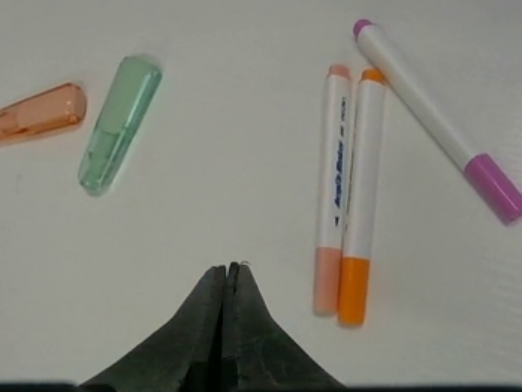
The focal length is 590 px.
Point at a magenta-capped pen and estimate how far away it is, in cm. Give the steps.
Location: (437, 118)
Opposite edges: (357, 22), (520, 218)
Size in the image = √((520 − 357)² + (218 − 22)²) = 255 px
Real size ≈ 12.2 cm
Depth = focal length × real size / size in the image = 590 × 12.2 / 255 = 28.2 cm
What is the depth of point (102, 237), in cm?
35.0
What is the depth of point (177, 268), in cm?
32.2
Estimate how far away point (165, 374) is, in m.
0.08
